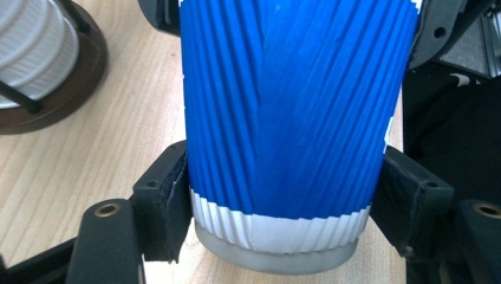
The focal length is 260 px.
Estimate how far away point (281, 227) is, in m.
0.062
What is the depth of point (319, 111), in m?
0.055
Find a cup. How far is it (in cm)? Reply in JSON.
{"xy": [290, 107], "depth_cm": 5.4}
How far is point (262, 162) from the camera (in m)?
0.058
